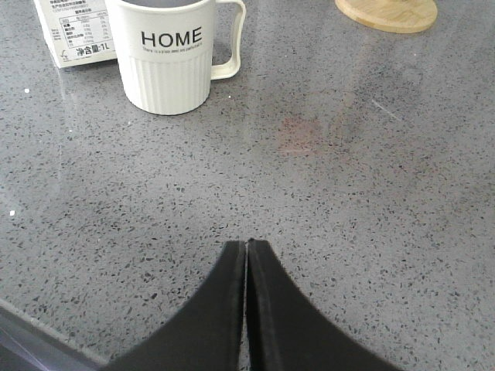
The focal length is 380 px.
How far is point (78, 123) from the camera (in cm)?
31.1
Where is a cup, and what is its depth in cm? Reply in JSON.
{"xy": [168, 54], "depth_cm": 28.3}
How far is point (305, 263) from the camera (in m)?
0.251
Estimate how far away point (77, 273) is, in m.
0.232
